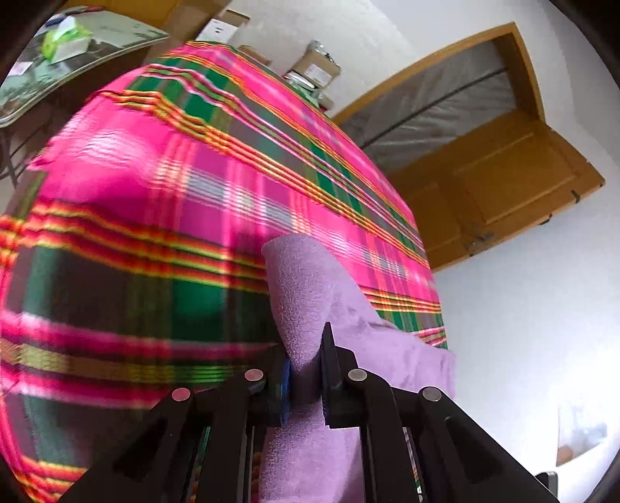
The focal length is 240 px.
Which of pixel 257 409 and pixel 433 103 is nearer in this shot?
pixel 257 409

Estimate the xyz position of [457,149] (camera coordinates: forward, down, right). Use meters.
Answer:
(1.465, -0.922, 1.189)

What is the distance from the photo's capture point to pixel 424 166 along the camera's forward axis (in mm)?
1665

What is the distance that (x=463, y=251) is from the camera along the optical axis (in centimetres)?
114.2

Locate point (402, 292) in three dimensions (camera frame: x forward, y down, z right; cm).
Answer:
(40.0, 4.9, 16.7)

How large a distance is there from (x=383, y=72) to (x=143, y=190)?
4.763 ft

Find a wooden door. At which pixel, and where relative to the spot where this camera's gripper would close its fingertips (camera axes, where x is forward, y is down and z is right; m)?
[504,186], offset (0.922, -0.529, 1.226)

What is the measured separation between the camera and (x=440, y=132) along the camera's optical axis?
1513 mm

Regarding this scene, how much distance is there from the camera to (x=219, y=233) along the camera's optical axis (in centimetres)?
16.6

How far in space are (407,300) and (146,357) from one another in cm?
41.1

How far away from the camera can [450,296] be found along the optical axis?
1.328 meters

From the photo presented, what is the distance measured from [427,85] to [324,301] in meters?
1.882

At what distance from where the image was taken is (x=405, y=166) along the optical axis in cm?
185.6

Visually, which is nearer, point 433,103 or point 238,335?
point 238,335

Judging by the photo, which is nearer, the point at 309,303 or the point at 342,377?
the point at 342,377

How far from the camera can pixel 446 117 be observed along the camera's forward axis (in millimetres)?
1386

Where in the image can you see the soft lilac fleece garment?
[310, 294]

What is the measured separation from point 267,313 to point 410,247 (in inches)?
19.28

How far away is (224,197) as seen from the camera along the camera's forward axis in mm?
182
